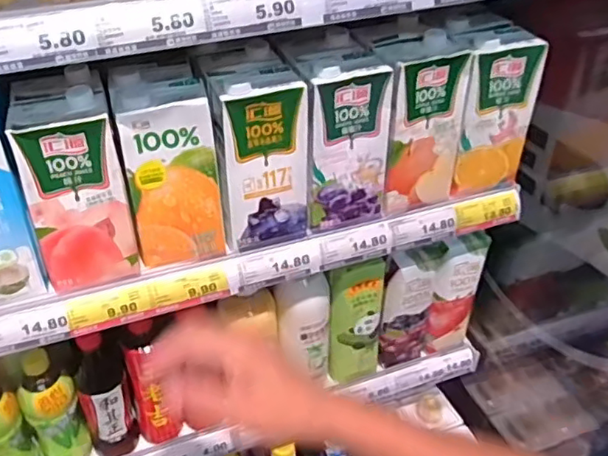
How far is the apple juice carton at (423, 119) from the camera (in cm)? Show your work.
Edge pixels: (423, 27), (433, 205)
True span ≈ 20.9 cm
Span in pixels = √((433 − 423)² + (205 − 27)²) = 178 px
Focal length ≈ 580 px
Distance = focal length × true span / span in pixels = 580 × 20.9 / 178 = 68.1 cm
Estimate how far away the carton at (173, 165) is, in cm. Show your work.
Edge pixels: (152, 64), (192, 264)
True span ≈ 21.8 cm
Span in pixels = √((192 − 152)² + (264 − 64)²) = 204 px
Distance = focal length × true span / span in pixels = 580 × 21.8 / 204 = 62.0 cm
